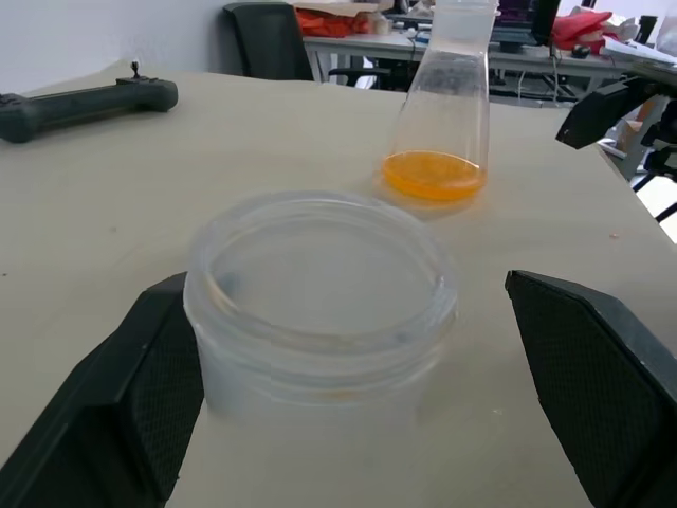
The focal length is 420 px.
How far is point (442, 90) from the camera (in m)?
0.347
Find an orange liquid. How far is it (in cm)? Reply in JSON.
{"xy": [428, 175], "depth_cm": 36.9}
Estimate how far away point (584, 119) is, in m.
0.213
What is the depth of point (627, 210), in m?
0.386
